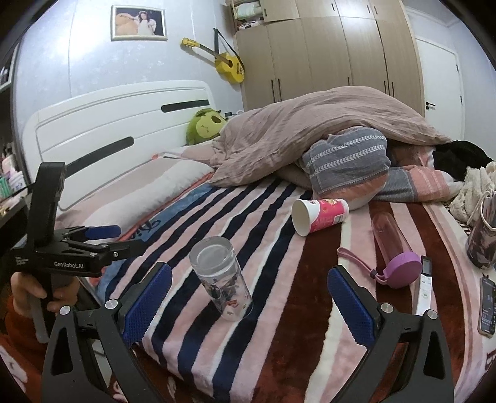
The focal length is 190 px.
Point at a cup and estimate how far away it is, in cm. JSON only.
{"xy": [212, 258], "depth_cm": 22.6}
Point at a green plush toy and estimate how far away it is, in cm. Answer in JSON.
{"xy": [205, 126], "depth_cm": 121.3}
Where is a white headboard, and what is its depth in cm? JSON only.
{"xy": [148, 108], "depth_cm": 92.9}
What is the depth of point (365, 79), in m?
1.338
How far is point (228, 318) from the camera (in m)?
0.267
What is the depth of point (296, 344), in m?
0.212
